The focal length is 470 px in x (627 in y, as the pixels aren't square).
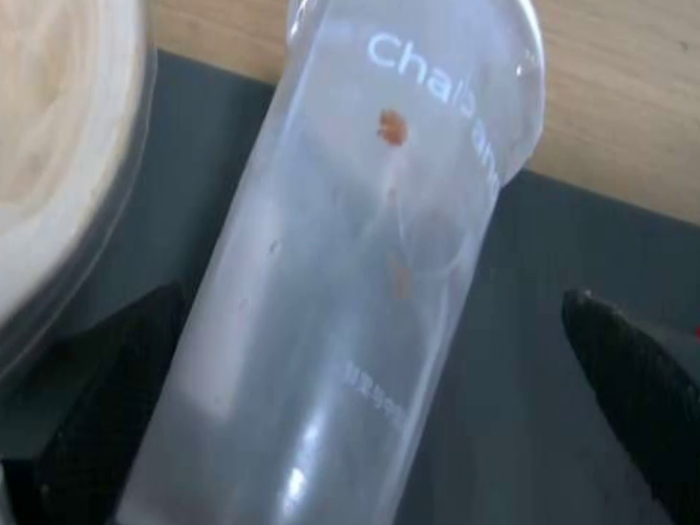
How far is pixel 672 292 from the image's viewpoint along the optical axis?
8.48 inches

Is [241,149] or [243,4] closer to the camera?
[241,149]

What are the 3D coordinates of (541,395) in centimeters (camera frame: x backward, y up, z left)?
(-17.6, -3.8, -7.2)

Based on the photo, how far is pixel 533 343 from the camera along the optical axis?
0.607 feet

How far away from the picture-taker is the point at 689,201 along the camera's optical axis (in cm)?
25.0

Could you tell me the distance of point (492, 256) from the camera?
0.652 feet

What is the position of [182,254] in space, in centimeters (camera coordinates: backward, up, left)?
(-16.5, 0.2, 6.1)

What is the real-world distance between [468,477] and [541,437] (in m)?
0.03

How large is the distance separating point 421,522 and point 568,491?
0.184ft

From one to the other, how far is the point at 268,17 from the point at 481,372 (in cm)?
16.4

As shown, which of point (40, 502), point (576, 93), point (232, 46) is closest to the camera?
point (40, 502)

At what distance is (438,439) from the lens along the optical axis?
15.9 centimetres

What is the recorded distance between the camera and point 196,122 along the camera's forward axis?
0.19 meters

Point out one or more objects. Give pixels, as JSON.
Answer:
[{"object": "clear plastic cup", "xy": [349, 314]}]

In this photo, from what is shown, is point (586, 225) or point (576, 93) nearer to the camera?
point (586, 225)

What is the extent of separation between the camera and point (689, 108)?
0.945ft

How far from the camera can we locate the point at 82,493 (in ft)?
0.26

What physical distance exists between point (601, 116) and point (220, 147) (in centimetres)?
20.8
